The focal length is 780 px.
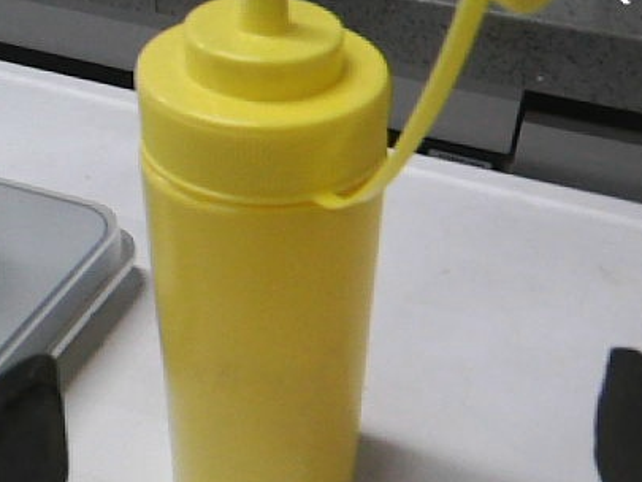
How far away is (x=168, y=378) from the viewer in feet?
0.750

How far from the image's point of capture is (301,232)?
0.588 feet

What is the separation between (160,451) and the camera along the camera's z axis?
0.963ft

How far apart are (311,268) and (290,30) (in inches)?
2.20

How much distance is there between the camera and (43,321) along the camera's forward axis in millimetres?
296

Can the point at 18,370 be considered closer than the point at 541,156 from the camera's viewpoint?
Yes

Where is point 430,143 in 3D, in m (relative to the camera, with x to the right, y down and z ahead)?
(0.067, -0.060, 0.474)

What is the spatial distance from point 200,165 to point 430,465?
0.565 feet

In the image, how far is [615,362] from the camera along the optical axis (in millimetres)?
110

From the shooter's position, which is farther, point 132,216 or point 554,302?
point 132,216

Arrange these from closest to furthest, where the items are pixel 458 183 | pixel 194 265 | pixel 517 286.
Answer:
pixel 194 265, pixel 517 286, pixel 458 183

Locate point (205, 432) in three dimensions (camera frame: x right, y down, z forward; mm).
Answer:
(-33, 54, 227)

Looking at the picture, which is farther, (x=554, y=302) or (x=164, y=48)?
(x=554, y=302)

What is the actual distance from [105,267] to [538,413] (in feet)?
0.614

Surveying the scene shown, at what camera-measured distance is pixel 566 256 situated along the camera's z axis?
396 mm

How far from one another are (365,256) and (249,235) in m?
0.035

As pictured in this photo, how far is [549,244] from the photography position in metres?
0.403

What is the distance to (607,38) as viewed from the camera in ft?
1.257

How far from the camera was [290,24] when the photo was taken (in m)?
0.179

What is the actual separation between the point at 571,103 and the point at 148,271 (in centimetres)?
25.2

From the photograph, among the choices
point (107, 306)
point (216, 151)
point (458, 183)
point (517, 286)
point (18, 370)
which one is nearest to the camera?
point (18, 370)

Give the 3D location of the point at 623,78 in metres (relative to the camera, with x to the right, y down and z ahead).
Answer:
(0.153, -0.082, 0.391)

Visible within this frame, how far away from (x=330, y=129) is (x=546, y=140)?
30.8 cm
